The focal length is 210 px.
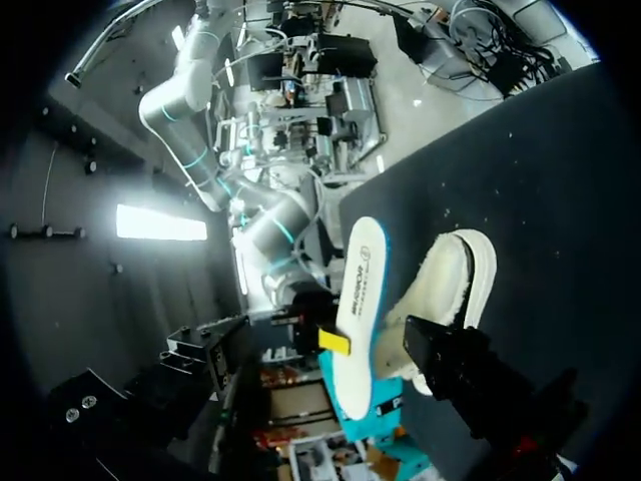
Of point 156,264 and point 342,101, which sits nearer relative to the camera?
point 342,101

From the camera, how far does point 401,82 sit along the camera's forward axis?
1.191m

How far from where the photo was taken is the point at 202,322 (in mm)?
3751

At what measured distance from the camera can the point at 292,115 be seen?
1.822m

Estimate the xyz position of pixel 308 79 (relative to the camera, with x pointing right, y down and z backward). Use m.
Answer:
(-0.273, -2.626, -2.573)

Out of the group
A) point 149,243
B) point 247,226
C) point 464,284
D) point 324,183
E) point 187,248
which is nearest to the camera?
point 464,284

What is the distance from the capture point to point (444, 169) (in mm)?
238

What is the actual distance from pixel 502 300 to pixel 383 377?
159mm

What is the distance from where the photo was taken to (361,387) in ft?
0.596

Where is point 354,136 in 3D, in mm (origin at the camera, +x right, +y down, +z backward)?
(303, -1197, -2085)

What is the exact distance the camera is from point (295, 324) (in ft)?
0.931

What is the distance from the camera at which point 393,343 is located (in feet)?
0.724

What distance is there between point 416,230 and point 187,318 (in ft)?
13.851

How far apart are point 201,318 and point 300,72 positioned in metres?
4.574

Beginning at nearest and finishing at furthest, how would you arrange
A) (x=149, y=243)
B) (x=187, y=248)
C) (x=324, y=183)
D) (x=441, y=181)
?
(x=441, y=181) → (x=324, y=183) → (x=149, y=243) → (x=187, y=248)

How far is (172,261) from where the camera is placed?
2970 mm

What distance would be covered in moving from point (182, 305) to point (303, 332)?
395.7 centimetres

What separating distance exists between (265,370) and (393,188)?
172.39 inches

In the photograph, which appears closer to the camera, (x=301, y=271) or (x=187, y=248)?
(x=301, y=271)

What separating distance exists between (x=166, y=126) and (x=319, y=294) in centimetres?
52.6

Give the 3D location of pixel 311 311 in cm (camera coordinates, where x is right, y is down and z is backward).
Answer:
(-2.0, 9.0, -28.5)

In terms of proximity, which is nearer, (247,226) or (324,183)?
(247,226)

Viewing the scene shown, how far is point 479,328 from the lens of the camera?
0.200 m
